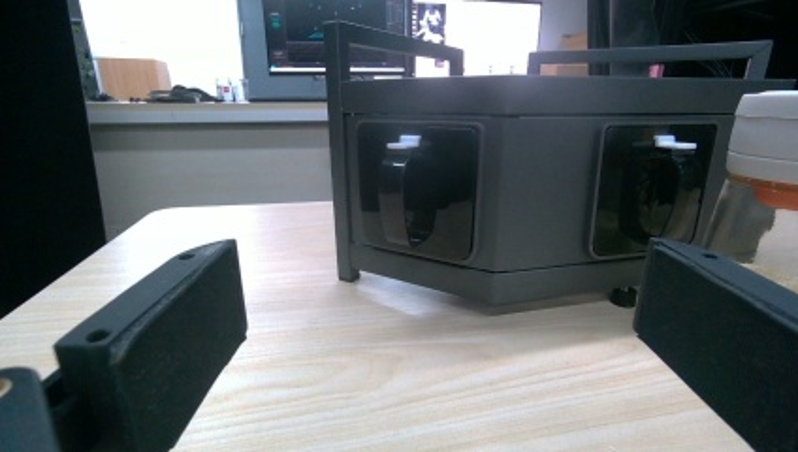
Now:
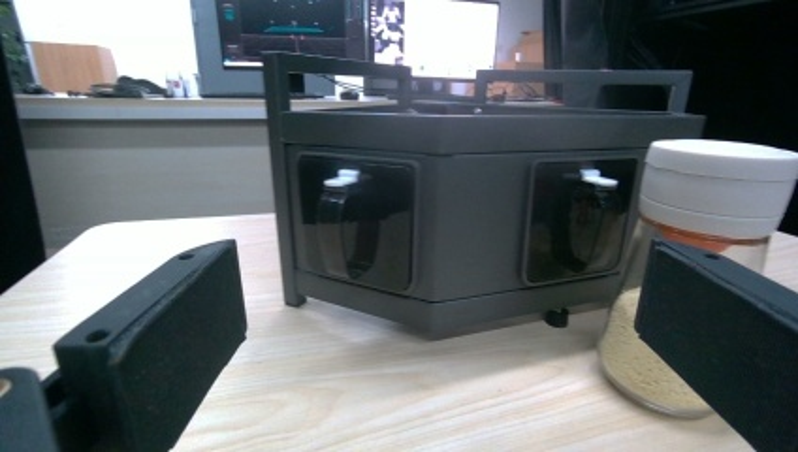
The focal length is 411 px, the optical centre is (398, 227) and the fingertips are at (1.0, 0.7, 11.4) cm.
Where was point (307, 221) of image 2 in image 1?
[365, 192]
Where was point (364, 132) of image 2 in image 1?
[425, 96]
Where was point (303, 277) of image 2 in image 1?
[358, 251]
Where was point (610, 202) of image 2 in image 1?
[688, 167]
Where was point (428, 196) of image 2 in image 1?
[492, 160]
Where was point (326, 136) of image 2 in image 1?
[386, 103]
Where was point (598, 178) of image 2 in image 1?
[674, 143]
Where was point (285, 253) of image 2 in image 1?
[340, 225]
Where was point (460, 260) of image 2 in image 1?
[523, 228]
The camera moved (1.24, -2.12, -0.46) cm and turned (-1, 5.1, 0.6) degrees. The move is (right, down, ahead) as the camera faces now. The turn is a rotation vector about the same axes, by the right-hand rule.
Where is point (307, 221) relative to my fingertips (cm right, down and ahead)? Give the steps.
Match in image 1: (365, 192)
Lens distortion: small
Corrected for the turn = (365, 192) rotated by (1, -5.1, -0.6) degrees = (327, 185)
Disparity in y = 185 - 221 = -36 px
Pixels from centre = 185 - 227 = -42 px
Depth = (focal length · move down - pixels from centre · move ahead) / disparity = (411 · (-2.12) - (-42) · (-0.46)) / (-36) = (-871.32 - 19.32) / (-36) = -890.64 / (-36) = 24.7 cm
Right of the camera = (x - centre x) · depth / focal length = (307 - 398) · 24.7 / 411 = -5.5 cm
Down from the camera = (y - centre y) · depth / focal length = (221 - 227) · 24.7 / 411 = -0.4 cm
Offset = (right, down, depth) - fingertips = (-5.5, -0.4, 24.7) - (1.0, 0.7, 11.4) = (-6.5, -1.1, 13.3) cm
Would the fingertips close on that exact spot? no
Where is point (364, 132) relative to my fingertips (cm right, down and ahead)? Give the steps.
Match in image 1: (425, 96)
Lens distortion: small
Corrected for the turn = (425, 96) rotated by (1, -5.1, -0.6) degrees = (387, 88)
Disparity in y = 88 - 132 = -44 px
Pixels from centre = 88 - 227 = -139 px
Depth = (focal length · move down - pixels from centre · move ahead) / disparity = (411 · (-2.12) - (-139) · (-0.46)) / (-44) = (-871.32 - 63.94) / (-44) = -935.26 / (-44) = 21.3 cm
Right of the camera = (x - centre x) · depth / focal length = (364 - 398) · 21.3 / 411 = -1.8 cm
Down from the camera = (y - centre y) · depth / focal length = (132 - 227) · 21.3 / 411 = -4.9 cm
Offset = (right, down, depth) - fingertips = (-1.8, -4.9, 21.3) - (1.0, 0.7, 11.4) = (-2.8, -5.6, 9.9) cm
Would the fingertips close on that exact spot? no
